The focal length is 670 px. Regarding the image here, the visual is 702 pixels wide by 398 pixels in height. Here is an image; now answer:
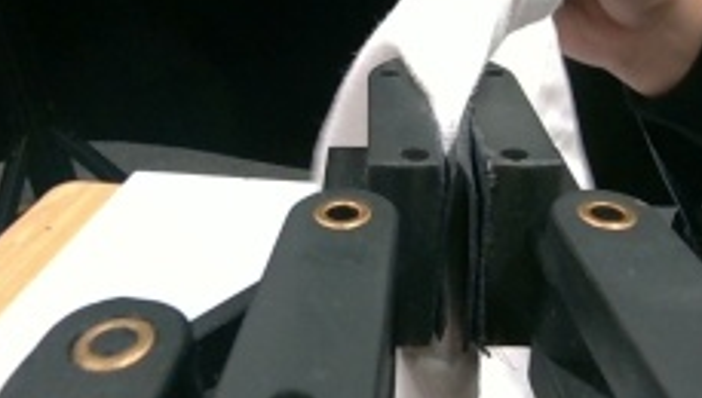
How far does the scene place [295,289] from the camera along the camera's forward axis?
0.212ft

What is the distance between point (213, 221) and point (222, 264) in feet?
0.208

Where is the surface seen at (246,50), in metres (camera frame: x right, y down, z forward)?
(-0.210, -0.303, 1.342)

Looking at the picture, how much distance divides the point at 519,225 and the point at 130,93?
58.44 inches

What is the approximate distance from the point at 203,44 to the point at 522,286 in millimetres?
1350

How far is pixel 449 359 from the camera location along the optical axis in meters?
0.098

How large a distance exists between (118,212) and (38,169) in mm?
1032

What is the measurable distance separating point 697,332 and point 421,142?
0.042m

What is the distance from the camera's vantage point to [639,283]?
0.208 ft

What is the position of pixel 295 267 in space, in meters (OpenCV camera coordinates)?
(-0.005, 0.007, 0.068)

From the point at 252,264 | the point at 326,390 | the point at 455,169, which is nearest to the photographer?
the point at 326,390

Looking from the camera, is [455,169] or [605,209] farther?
[455,169]

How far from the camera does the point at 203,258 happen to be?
1.930 feet

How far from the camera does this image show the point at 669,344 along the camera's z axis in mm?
56

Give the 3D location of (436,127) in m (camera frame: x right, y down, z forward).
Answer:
(0.012, -0.010, 0.093)

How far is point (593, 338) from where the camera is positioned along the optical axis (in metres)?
0.065

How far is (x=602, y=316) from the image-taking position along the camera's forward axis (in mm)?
63

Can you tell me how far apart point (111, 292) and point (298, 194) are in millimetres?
189

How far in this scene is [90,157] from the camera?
155.1cm

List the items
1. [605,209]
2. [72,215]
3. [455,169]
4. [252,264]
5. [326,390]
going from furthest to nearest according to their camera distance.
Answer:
[72,215] → [252,264] → [455,169] → [605,209] → [326,390]

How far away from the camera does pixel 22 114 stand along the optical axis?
146.1 cm

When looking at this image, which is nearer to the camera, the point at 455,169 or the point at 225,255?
the point at 455,169

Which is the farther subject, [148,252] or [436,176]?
[148,252]
